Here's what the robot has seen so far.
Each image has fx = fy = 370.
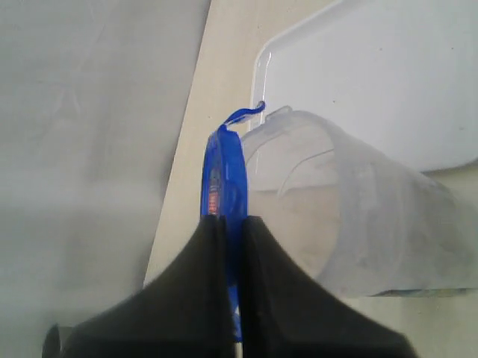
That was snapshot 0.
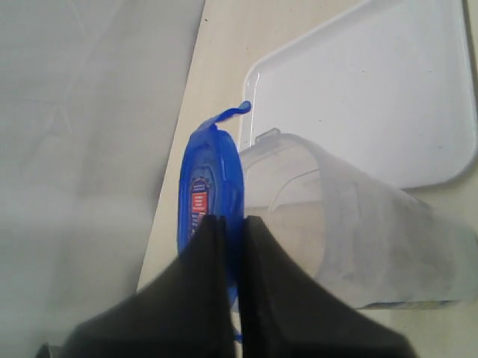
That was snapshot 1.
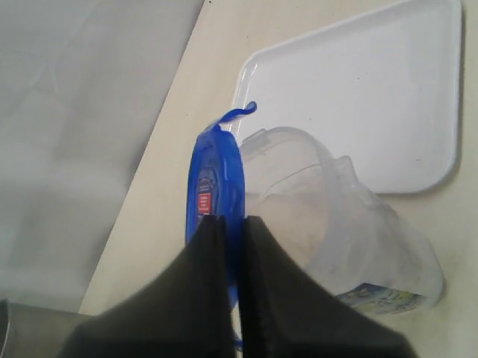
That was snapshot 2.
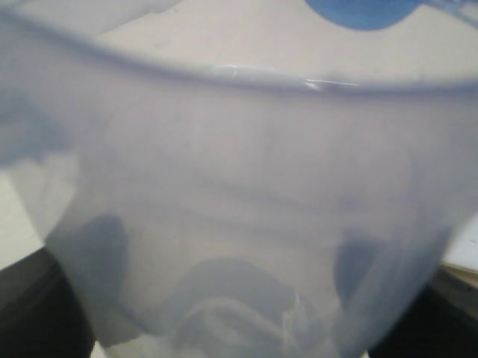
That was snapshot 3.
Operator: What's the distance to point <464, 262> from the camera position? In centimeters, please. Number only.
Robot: 20.7
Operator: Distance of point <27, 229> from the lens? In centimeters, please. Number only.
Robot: 22.5
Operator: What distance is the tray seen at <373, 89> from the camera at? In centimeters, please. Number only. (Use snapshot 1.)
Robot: 33.0
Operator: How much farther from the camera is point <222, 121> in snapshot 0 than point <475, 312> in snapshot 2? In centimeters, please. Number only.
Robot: 28.8
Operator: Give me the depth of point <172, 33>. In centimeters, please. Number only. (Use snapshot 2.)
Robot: 63.1
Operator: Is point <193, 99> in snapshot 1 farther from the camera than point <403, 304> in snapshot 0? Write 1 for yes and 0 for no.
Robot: 1
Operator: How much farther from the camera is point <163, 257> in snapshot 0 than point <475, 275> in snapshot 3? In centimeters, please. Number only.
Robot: 36.1
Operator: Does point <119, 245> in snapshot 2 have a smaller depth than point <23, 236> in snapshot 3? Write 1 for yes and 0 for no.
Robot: 0
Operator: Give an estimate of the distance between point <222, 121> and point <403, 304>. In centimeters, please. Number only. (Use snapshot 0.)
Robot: 33.5
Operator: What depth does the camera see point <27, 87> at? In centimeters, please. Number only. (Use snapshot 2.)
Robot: 49.5
